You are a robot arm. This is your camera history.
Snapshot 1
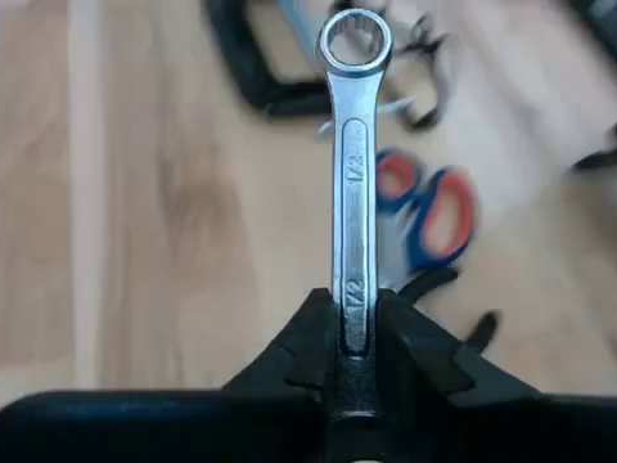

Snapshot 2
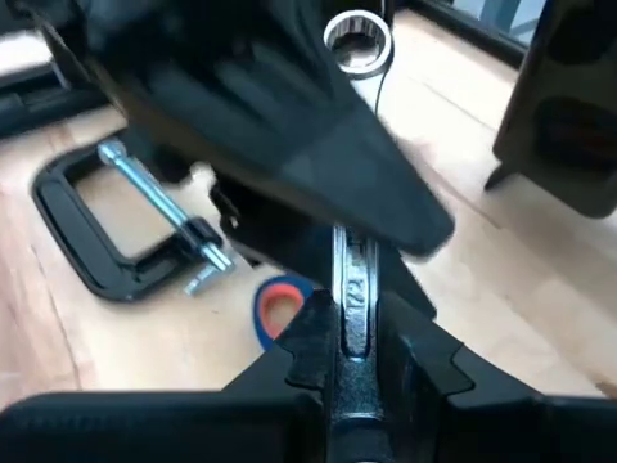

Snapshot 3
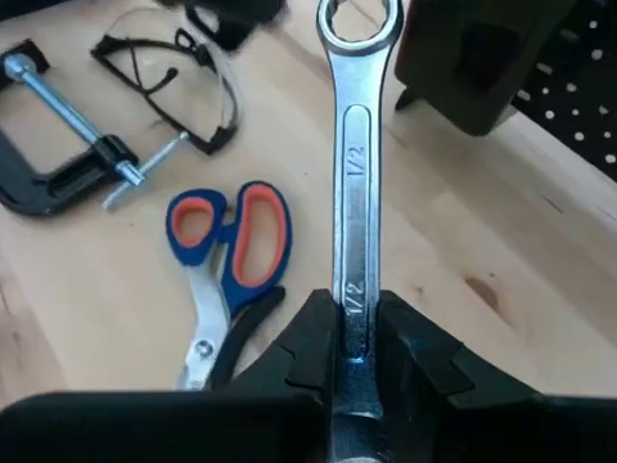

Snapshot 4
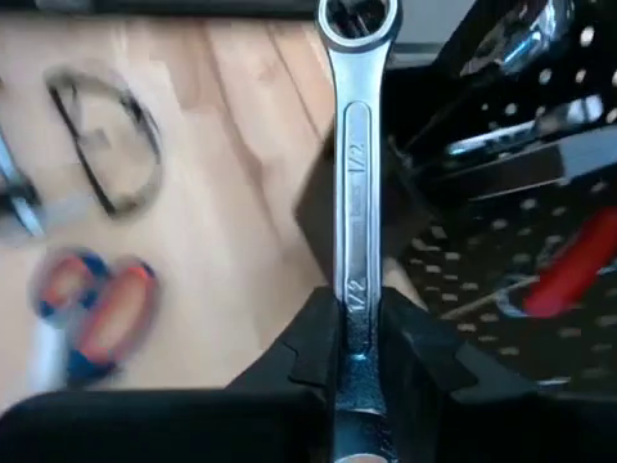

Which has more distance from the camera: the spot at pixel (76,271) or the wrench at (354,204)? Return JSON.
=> {"result": "spot at pixel (76,271)"}
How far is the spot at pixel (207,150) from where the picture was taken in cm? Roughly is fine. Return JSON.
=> {"result_cm": 39}
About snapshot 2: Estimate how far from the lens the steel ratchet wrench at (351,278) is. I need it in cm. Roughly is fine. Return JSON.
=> {"result_cm": 10}
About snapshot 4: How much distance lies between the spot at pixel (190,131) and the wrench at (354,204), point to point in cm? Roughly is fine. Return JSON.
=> {"result_cm": 33}
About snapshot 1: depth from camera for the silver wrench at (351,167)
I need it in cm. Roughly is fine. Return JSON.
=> {"result_cm": 11}
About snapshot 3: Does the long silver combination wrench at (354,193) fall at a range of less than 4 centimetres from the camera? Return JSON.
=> {"result": false}
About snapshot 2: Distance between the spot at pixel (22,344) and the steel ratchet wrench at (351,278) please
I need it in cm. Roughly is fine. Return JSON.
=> {"result_cm": 23}
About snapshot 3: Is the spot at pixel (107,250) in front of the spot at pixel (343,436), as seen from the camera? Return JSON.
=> {"result": false}
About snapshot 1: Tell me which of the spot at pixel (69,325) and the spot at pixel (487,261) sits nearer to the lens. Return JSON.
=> {"result": "spot at pixel (69,325)"}
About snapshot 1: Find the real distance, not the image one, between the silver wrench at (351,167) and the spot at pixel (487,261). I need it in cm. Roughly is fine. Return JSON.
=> {"result_cm": 20}
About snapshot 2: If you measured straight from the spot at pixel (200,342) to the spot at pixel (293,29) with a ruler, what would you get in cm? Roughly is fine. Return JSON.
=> {"result_cm": 19}
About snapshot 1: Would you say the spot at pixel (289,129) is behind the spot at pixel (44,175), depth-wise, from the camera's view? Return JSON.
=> {"result": true}
